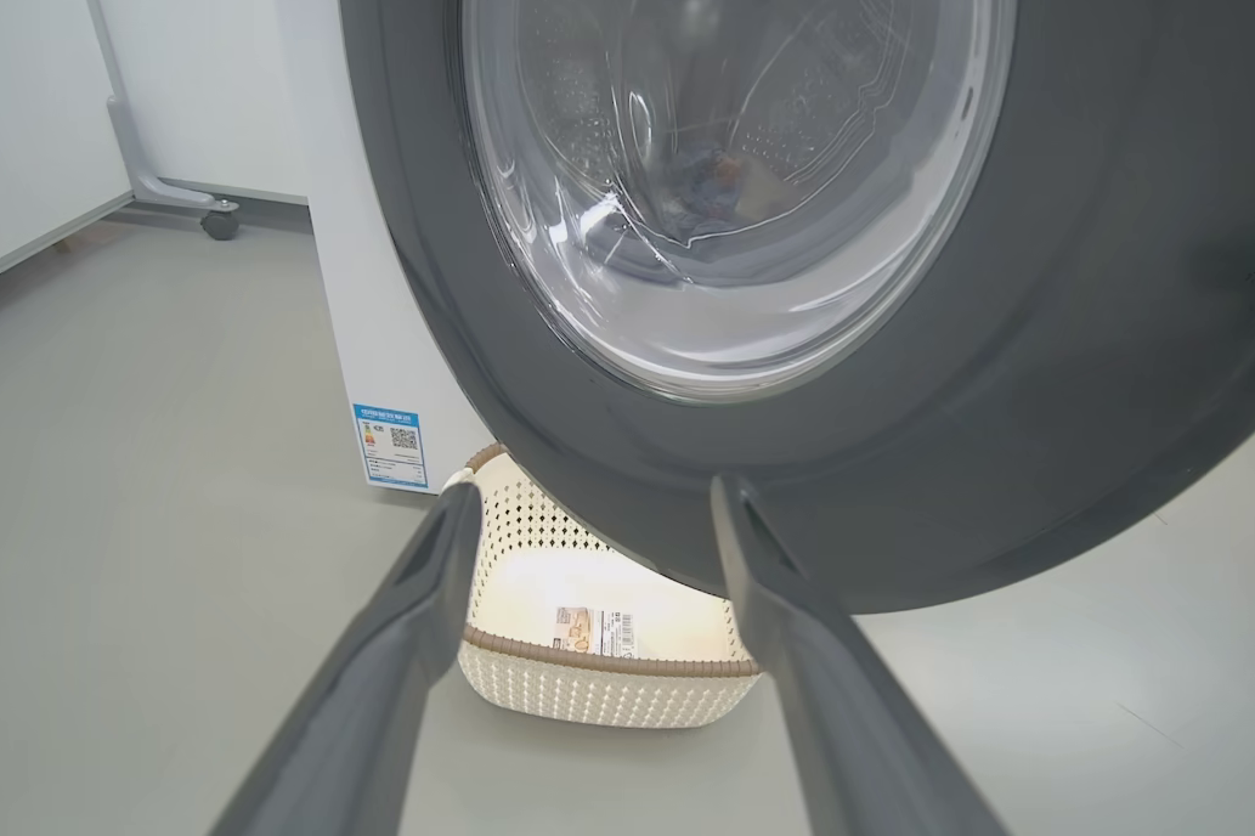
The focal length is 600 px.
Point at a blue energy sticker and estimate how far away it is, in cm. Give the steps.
Pixel: (386, 427)
Opposite edges: (362, 451), (421, 442)
Size in pixels = sqrt((421 - 362)**2 + (451 - 442)**2) = 60 px
Real size ~ 5.9 cm
Depth = focal length * real size / size in pixels = 600 * 5.9 / 60 = 59.0 cm
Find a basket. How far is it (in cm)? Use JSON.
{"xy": [549, 572], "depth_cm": 59.0}
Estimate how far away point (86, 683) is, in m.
0.421
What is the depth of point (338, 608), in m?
0.522
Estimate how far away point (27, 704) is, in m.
0.398
